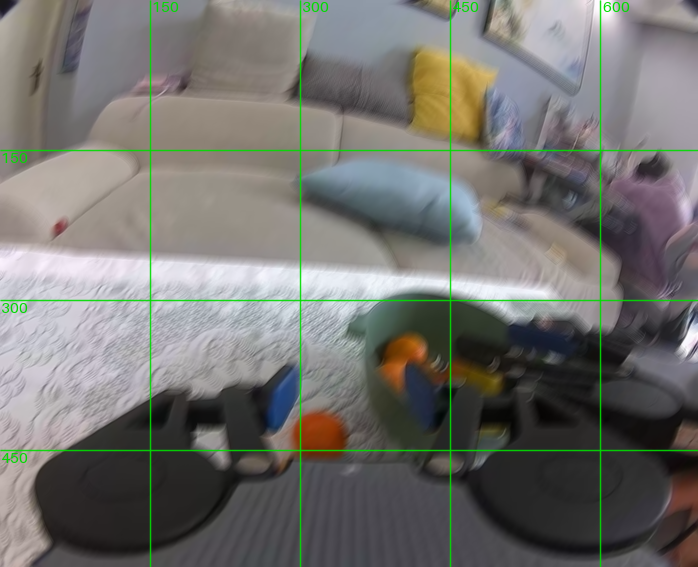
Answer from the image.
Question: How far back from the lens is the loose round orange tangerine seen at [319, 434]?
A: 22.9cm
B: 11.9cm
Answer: A: 22.9cm

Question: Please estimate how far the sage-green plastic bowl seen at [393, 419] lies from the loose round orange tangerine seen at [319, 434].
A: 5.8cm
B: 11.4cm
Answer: A: 5.8cm

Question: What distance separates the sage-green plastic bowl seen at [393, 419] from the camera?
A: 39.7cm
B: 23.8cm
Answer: B: 23.8cm

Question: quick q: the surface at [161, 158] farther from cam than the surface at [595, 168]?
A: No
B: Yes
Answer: A: No

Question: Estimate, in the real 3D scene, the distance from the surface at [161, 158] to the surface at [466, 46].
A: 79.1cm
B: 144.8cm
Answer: B: 144.8cm

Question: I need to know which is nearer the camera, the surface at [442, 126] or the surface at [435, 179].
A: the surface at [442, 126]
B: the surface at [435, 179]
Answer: B: the surface at [435, 179]

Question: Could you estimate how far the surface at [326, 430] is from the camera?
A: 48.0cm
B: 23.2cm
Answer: B: 23.2cm

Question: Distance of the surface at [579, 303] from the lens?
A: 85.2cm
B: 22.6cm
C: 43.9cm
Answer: A: 85.2cm

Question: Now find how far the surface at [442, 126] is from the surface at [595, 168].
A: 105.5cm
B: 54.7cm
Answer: A: 105.5cm

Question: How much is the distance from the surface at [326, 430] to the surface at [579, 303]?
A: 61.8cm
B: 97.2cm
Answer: B: 97.2cm

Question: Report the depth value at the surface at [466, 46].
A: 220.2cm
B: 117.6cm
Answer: B: 117.6cm

